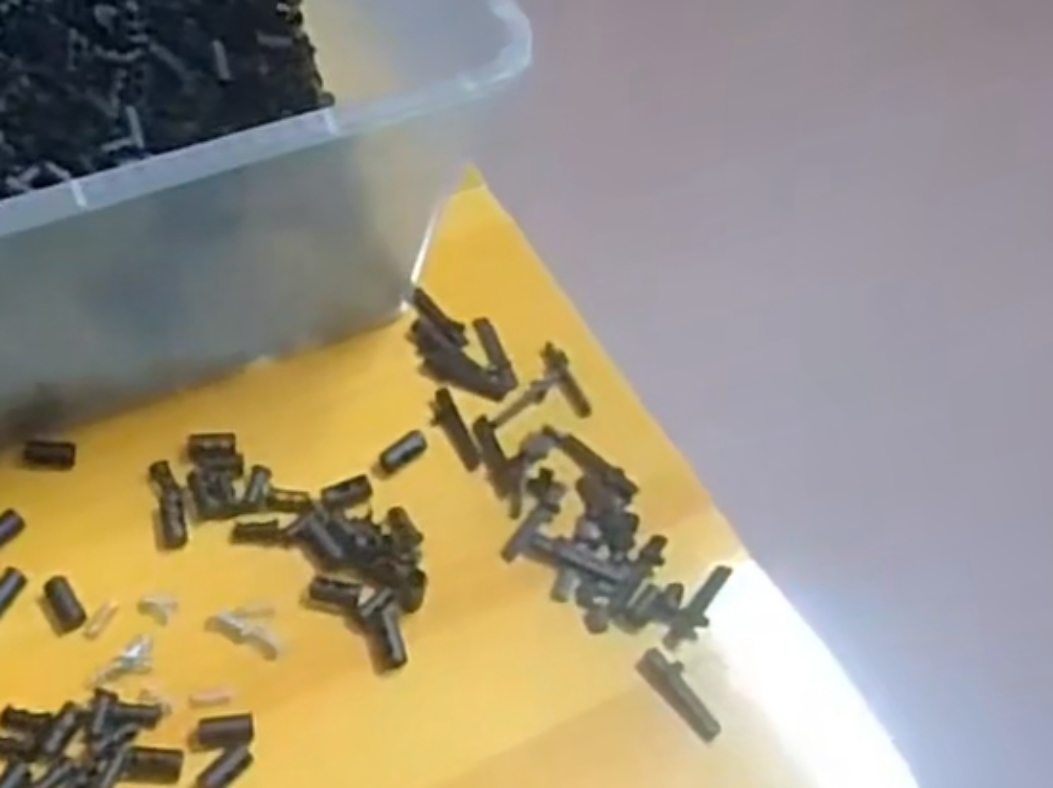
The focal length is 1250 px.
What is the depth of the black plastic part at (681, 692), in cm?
43.2
